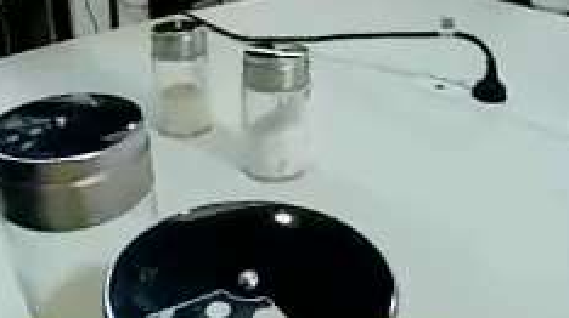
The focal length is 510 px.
The seasoning bottle at x=69, y=159 doesn't move. Which way, right or left, does the small bottle at x=273, y=69 need to travel in the image to reach it?
left
Which direction on screen, down or up, brings the small bottle at x=273, y=69 to the seasoning bottle at x=69, y=159?
down
Is the small bottle at x=273, y=69 narrow enough for the jaws at an opening of 9 cm?
yep
hey, quick one: if someone slid the seasoning bottle at x=69, y=159 over to the small bottle at x=273, y=69, would it be getting closer to the camera or farther from it?
farther
